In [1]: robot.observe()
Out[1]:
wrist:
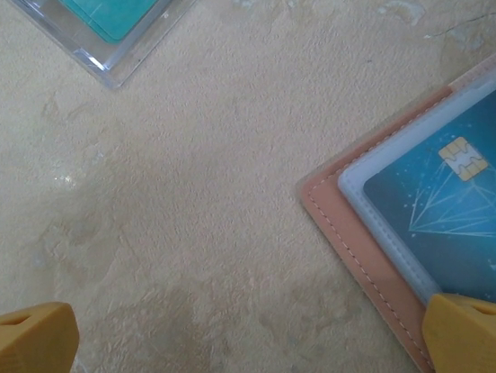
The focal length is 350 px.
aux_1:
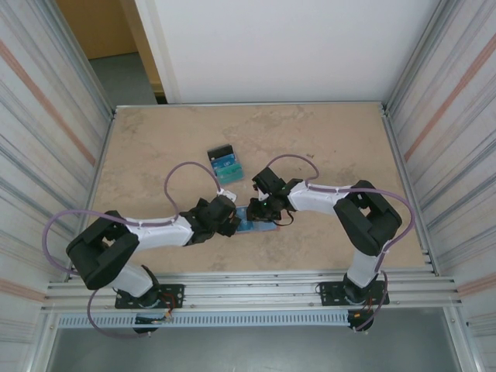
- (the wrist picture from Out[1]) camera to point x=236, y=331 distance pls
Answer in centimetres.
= 11.3
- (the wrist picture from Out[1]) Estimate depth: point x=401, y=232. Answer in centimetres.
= 9.9
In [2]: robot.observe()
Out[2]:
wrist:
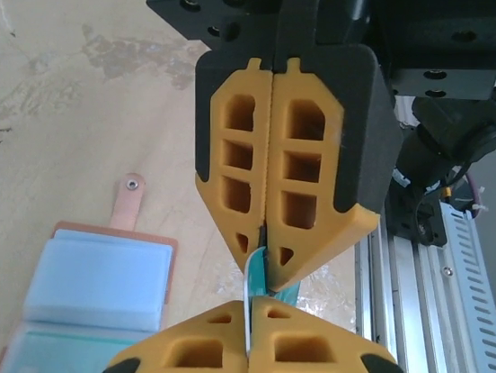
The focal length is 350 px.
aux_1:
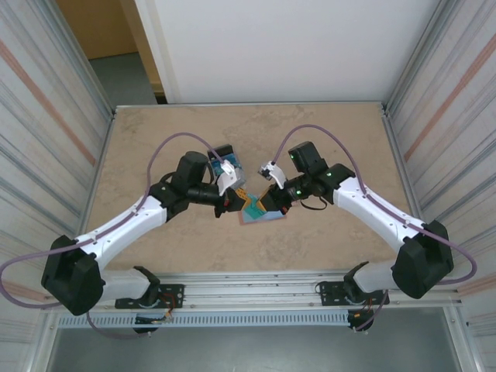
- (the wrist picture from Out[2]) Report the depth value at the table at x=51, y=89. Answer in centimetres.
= 38.9
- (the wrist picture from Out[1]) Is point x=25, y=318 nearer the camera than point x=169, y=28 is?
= Yep.
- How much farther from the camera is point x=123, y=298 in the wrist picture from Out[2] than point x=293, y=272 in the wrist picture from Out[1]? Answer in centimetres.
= 15.4
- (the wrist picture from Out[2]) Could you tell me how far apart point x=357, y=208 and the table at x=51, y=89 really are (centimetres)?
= 40.9
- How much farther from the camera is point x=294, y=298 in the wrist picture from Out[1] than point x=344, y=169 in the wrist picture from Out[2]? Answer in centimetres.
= 2.5
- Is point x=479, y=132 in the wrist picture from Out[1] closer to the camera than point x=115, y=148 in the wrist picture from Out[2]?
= Yep.
